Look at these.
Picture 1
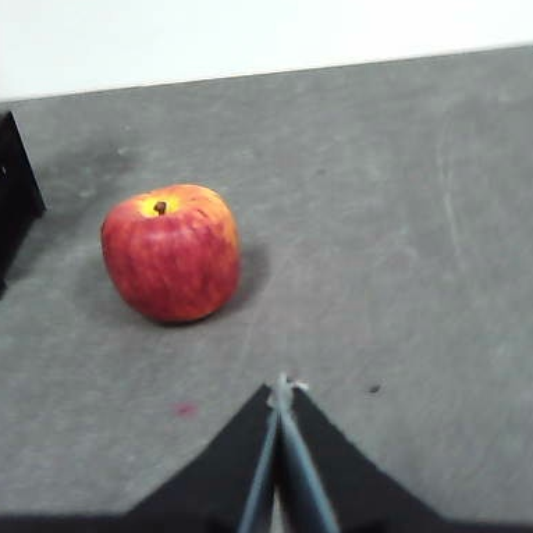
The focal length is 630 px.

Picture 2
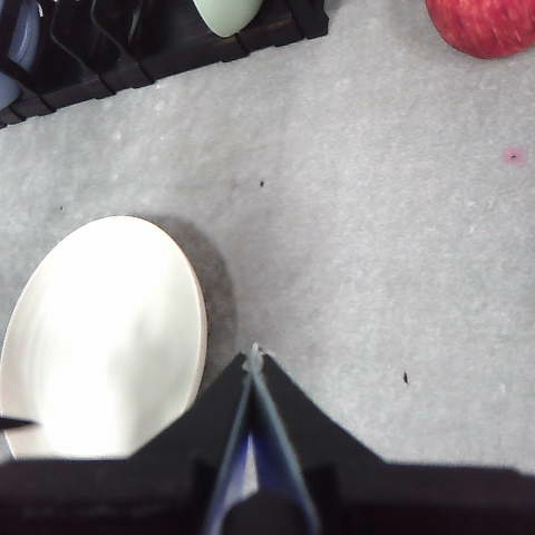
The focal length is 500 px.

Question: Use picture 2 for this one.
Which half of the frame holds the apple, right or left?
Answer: Right.

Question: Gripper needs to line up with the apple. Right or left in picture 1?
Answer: Left.

